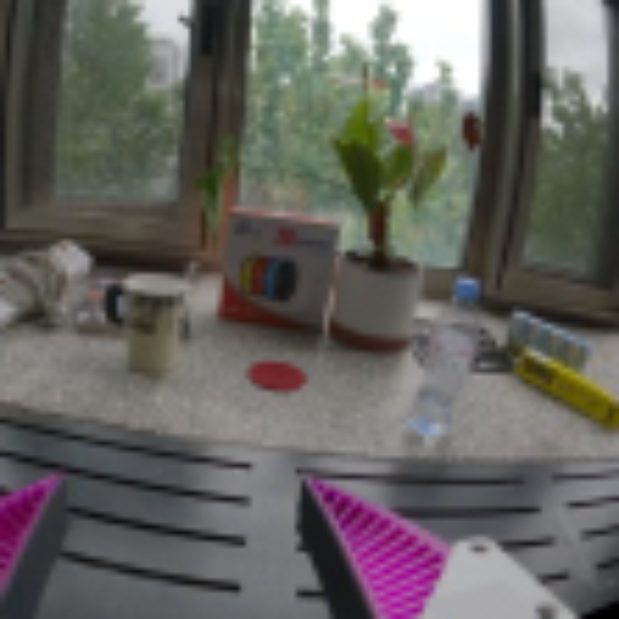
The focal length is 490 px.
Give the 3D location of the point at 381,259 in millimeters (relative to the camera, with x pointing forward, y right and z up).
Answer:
(913, 139, 93)

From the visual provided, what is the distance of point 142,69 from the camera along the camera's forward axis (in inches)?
40.96

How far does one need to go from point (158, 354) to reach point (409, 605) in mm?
634

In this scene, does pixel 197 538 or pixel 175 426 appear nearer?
pixel 197 538

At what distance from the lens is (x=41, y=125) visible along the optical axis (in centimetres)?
104.9

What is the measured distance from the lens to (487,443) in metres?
0.664

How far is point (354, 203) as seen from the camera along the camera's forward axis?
1.255 metres

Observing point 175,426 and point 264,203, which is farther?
point 264,203

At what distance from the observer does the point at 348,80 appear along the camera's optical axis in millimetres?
1142

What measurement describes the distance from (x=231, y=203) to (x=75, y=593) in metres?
1.027

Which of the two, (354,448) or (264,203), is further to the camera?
(264,203)

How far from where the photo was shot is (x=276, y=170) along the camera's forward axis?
1205 millimetres

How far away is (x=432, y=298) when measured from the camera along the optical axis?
132.5cm

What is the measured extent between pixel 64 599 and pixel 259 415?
0.368m

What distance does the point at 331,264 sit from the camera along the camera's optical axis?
91.8cm

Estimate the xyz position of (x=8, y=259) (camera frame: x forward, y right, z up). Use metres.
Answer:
(1.069, -0.758, 0.130)

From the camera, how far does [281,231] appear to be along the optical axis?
88.9cm

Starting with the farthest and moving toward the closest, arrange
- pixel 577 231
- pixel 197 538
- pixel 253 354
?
1. pixel 577 231
2. pixel 253 354
3. pixel 197 538

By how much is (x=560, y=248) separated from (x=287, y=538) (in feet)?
4.062

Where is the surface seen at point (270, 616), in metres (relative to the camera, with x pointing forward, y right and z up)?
(0.349, -0.017, -0.255)

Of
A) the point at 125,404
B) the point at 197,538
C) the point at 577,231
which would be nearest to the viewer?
the point at 197,538

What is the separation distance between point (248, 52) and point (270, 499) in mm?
1016

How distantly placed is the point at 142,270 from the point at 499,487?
95.0 cm
